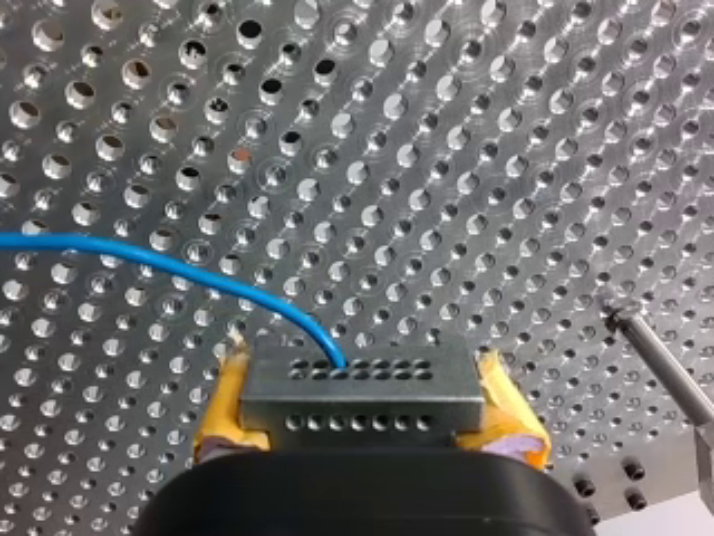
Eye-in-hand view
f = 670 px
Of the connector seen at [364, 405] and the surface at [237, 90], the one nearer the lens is the connector seen at [364, 405].
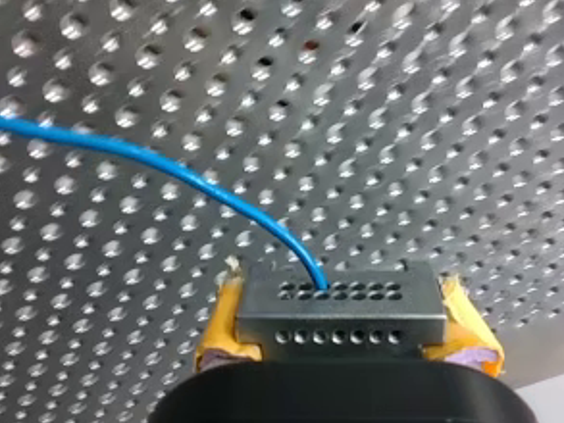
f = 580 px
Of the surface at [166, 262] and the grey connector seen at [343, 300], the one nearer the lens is the grey connector seen at [343, 300].
